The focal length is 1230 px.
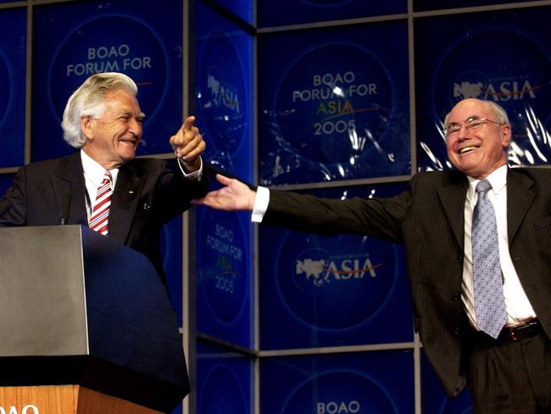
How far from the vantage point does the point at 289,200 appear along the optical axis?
4238 millimetres

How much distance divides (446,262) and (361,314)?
134 inches

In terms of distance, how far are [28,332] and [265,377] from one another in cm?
506

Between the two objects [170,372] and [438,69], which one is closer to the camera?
[170,372]

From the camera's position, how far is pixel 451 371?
13.2 ft

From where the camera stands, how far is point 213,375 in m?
6.97

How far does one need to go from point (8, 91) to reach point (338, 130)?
2.02 meters

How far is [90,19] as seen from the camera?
7.28 meters

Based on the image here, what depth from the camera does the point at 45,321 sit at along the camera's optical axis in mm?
2545

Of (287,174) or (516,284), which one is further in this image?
(287,174)

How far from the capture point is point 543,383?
3.88m

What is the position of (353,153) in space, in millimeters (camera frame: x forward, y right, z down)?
(7594, 479, -332)

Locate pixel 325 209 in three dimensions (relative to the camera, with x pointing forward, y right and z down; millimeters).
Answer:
(4250, 171, 7)

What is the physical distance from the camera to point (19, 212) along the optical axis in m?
3.84

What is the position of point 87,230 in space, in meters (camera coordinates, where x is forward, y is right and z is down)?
(2.65, -0.40, 0.05)

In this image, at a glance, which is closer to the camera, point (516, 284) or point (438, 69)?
point (516, 284)

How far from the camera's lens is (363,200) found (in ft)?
14.1

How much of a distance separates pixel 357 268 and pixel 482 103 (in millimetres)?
3310

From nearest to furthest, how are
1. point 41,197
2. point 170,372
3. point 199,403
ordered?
point 170,372 < point 41,197 < point 199,403

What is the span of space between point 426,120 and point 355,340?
141 cm

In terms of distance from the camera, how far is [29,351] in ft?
8.29

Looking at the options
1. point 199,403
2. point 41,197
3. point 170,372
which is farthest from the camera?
point 199,403

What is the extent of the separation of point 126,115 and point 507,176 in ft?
4.31
